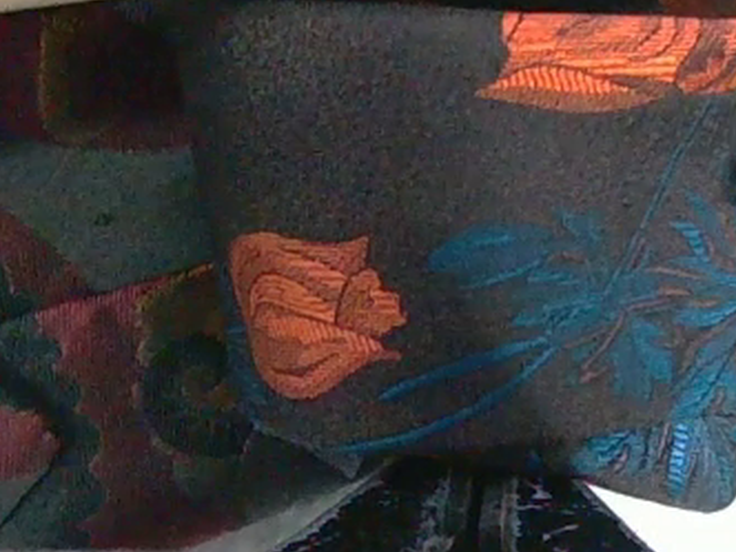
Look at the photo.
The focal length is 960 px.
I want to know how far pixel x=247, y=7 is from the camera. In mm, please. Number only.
86
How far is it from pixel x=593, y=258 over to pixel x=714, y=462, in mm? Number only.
36
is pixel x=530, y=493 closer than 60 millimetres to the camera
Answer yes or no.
no
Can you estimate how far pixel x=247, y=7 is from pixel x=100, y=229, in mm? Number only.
43
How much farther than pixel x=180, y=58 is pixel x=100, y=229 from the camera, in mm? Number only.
27
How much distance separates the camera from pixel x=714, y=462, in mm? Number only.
111
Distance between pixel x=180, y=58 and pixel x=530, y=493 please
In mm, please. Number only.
53
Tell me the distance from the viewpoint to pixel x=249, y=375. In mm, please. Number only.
102
